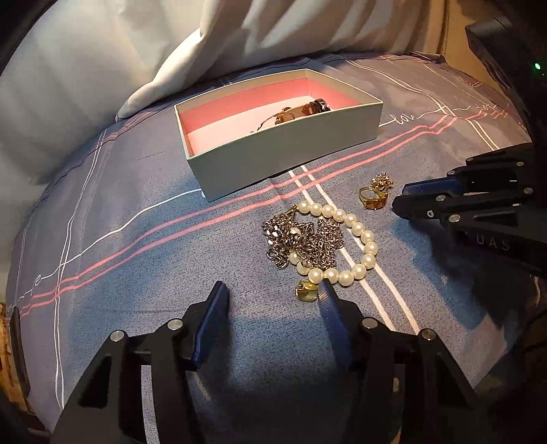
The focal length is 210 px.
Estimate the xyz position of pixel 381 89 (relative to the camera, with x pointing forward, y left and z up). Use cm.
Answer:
(25.1, -17.3, 22.7)

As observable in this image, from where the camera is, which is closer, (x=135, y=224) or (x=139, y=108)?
(x=135, y=224)

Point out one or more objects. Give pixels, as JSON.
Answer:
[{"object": "pearl strand", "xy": [355, 239]}, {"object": "silver-grey chain", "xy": [304, 239]}]

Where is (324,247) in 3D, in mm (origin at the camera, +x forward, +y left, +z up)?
(138, -34, -11)

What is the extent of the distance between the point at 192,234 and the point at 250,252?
5.0 cm

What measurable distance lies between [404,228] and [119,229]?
258mm

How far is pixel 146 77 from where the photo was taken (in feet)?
0.991

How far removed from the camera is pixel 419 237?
0.422ft

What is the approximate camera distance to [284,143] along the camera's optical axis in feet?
0.530

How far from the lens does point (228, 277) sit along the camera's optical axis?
132mm

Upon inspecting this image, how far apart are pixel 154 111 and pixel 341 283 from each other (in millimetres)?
442

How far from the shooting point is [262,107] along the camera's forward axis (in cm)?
26.4

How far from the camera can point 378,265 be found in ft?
0.403

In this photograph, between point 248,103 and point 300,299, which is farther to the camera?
point 248,103

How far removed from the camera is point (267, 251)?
142 mm

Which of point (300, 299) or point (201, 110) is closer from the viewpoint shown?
point (300, 299)

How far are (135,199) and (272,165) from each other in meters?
0.150

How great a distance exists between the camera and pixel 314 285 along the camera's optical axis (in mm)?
121
